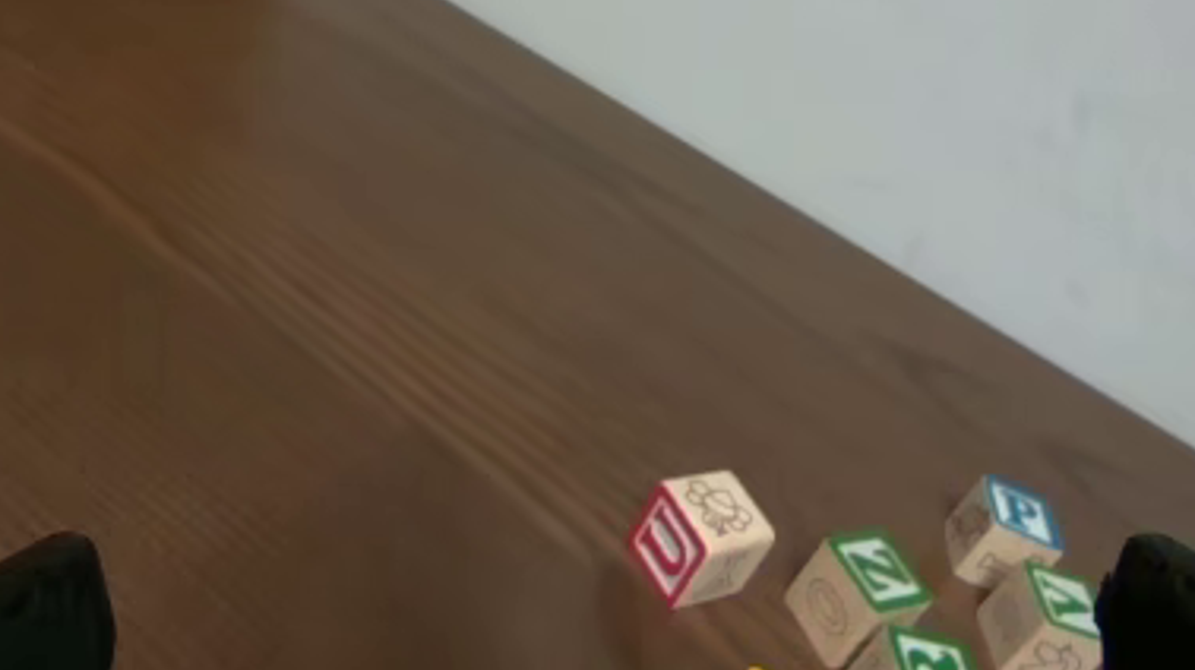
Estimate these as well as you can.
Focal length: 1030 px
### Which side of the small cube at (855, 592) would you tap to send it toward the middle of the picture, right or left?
right

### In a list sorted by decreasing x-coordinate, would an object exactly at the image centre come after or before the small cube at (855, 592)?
after

